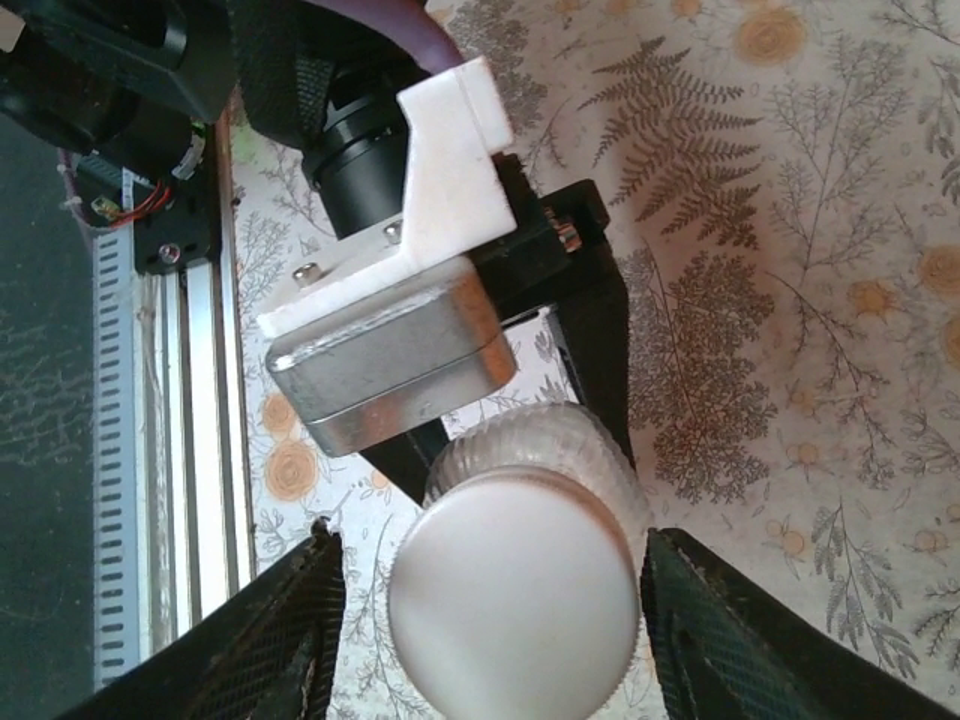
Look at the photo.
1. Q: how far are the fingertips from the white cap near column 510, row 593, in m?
0.009 metres
